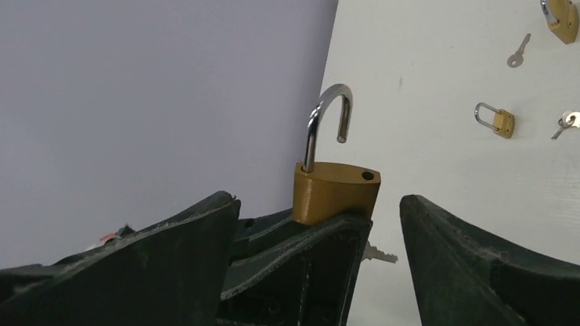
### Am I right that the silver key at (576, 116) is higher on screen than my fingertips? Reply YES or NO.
YES.

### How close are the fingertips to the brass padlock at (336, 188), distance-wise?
About 12 millimeters straight-line.

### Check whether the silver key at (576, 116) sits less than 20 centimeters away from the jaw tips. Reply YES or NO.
NO

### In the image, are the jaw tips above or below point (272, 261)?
The jaw tips appear above point (272, 261) in the image.

